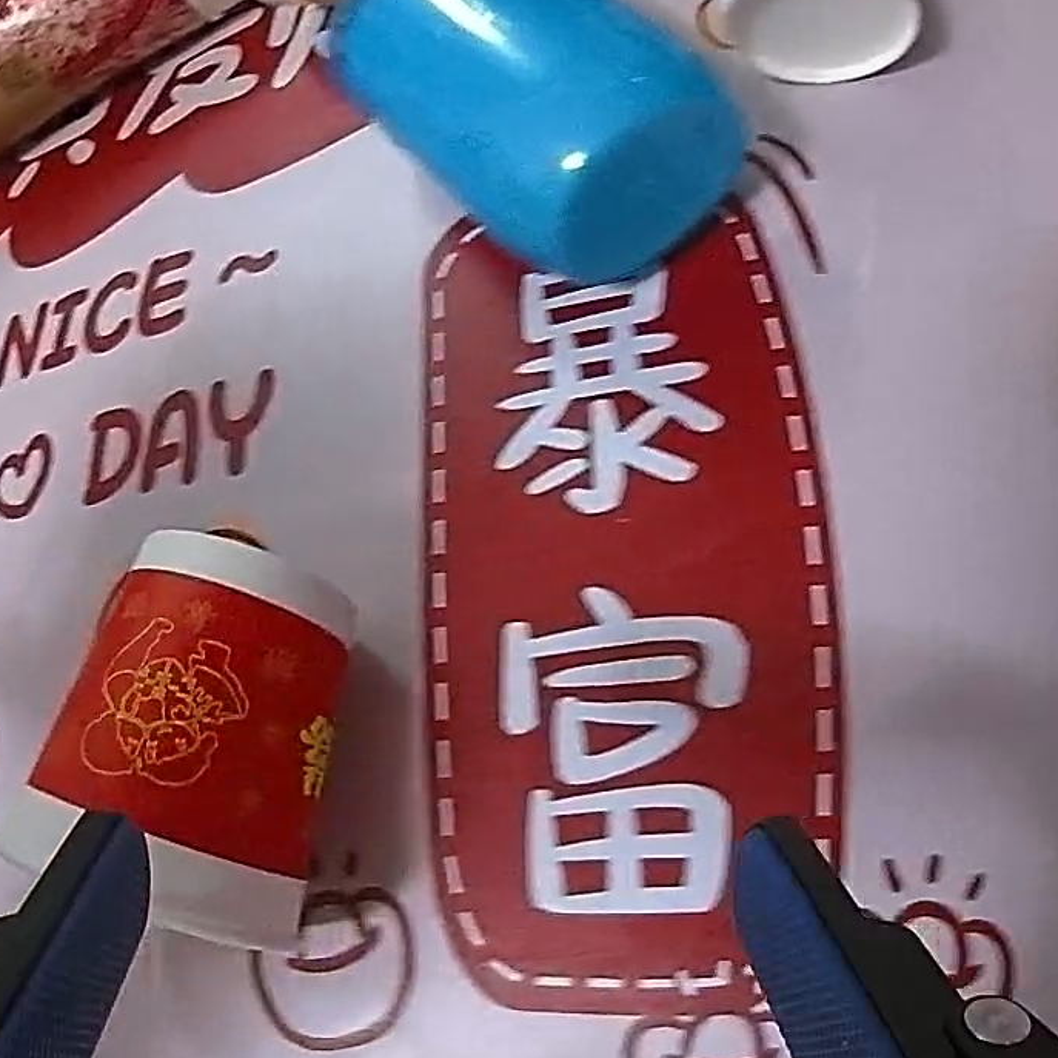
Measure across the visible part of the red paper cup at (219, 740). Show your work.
Physical size ≈ 5.8 cm
Edges: (75, 677), (324, 786)
Apparent size = √((324 - 75)² + (786 - 677)²) = 272 px
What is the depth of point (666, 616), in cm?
20.4
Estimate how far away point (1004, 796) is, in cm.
16.5
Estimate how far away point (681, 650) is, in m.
0.200
